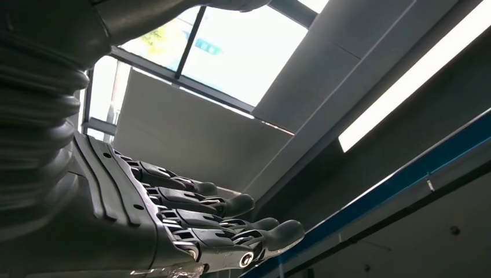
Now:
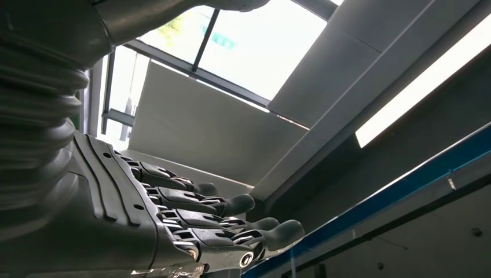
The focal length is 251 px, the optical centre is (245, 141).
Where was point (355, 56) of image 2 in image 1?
[336, 62]
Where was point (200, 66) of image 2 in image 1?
[183, 73]
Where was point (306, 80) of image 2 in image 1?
[289, 86]
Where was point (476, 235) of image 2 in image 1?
[455, 234]
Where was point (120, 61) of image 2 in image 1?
[100, 69]
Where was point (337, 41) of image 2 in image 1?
[318, 48]
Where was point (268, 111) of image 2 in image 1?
[253, 117]
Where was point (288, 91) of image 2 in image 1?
[272, 97]
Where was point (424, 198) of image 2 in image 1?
[406, 200]
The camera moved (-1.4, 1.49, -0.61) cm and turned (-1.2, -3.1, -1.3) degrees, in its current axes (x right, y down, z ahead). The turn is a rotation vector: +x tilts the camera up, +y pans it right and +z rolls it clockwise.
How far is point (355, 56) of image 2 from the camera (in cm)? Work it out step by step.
Match in image 1: (336, 62)
Lens distortion: small
Without the rotation = (336, 62) rotated by (1.2, 3.1, 1.3) degrees = (354, 57)
Parallax in x = 354 − 355 = -1 px, too small to triangulate
Depth ≈ 241.9 cm
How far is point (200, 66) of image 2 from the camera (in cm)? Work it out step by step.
Match in image 1: (183, 73)
Lens distortion: small
Without the rotation = (183, 73) rotated by (1.2, 3.1, 1.3) degrees = (199, 67)
Parallax in x = 199 − 200 = -1 px, too small to triangulate
Depth ≈ 289.3 cm
